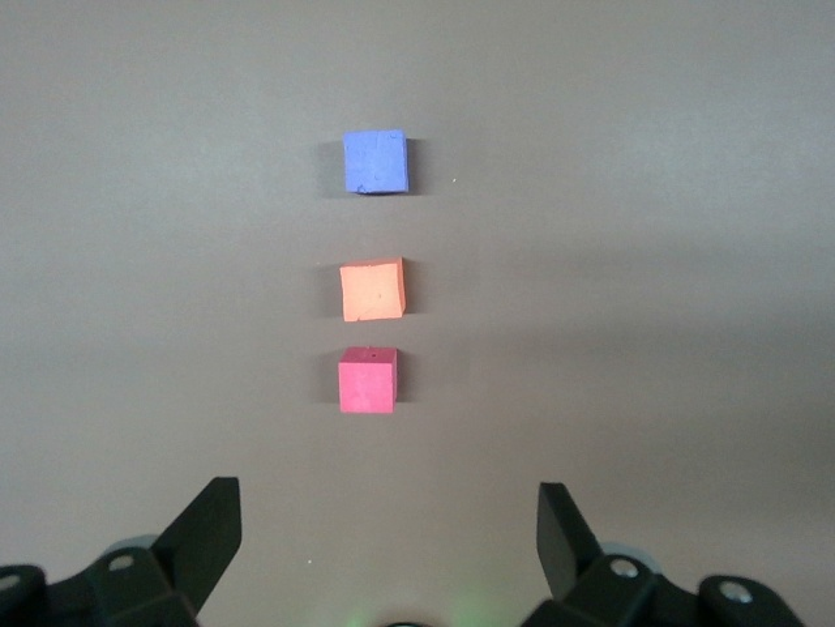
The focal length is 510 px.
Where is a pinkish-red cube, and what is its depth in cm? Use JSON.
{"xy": [368, 383], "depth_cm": 56.3}
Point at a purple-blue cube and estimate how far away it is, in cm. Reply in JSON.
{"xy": [376, 162], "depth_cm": 51.1}
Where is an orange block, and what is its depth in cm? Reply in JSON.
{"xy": [371, 290], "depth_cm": 53.6}
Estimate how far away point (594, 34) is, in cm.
53.1
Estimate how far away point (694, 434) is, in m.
0.63
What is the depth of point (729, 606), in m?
0.09
